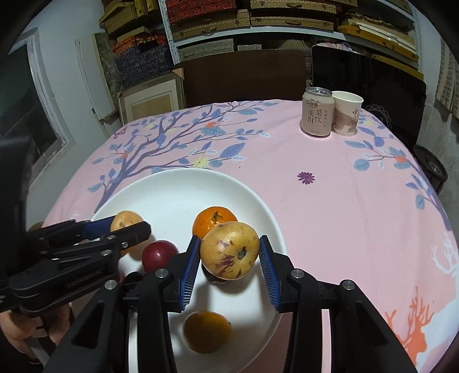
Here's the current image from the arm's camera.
Which way the speckled yellow fruit at (230, 249) moves to reach the paper cup, left or right in the image: right.
Compared with the paper cup, the speckled yellow fruit at (230, 249) is, in distance from the camera, closer.
In the image, the white plate at (169, 198) is, relative to the paper cup, on the left.
The paper cup is placed, relative to the larger orange at (209, 218), to the right in this shot.
Considering only the image's vertical axis, the way the paper cup lies from the speckled yellow fruit at (230, 249) is up.
